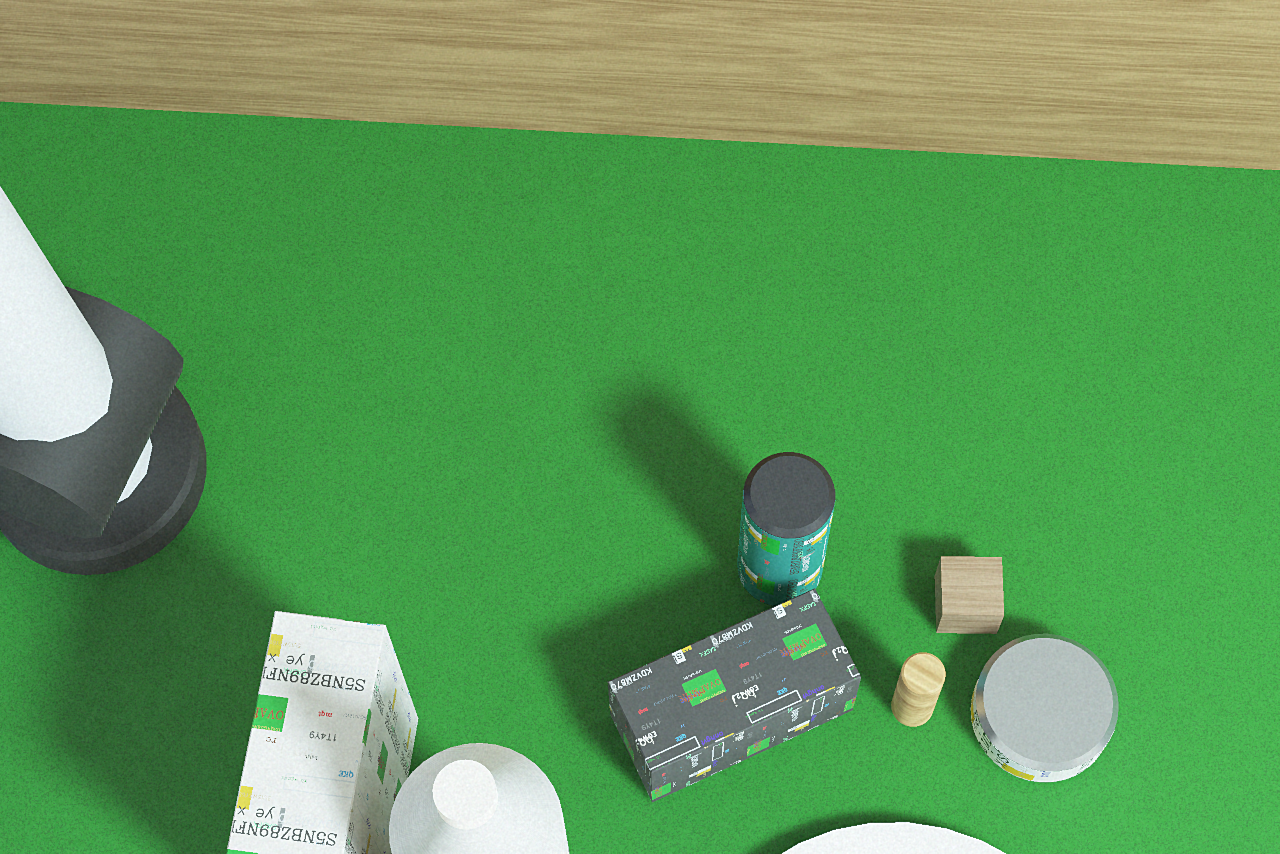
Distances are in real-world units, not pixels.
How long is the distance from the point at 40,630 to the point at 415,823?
41.5 cm

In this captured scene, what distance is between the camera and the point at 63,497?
1.408m

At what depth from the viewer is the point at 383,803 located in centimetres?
139.3

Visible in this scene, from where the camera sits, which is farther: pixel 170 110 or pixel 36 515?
pixel 170 110

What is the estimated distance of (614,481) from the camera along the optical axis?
5.095 ft

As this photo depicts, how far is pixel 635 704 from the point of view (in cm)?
142.3

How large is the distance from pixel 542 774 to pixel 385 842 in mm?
213

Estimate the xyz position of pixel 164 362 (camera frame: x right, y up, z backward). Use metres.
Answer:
(-0.283, 0.038, -1.458)

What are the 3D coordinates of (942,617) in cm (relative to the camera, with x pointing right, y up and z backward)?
(18.3, -11.5, -148.4)

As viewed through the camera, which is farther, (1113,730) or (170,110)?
(170,110)

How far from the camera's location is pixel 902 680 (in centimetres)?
142.9

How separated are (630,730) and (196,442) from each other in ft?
1.105

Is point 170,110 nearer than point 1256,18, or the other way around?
point 1256,18

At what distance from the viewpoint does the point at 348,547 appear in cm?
153.8

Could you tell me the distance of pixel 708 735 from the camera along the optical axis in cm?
141.5

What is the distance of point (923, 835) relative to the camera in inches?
57.03

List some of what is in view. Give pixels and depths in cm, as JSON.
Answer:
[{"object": "can", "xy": [784, 527], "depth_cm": 139.8}, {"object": "box", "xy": [733, 694], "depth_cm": 142.4}]

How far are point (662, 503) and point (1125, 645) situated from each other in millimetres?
300
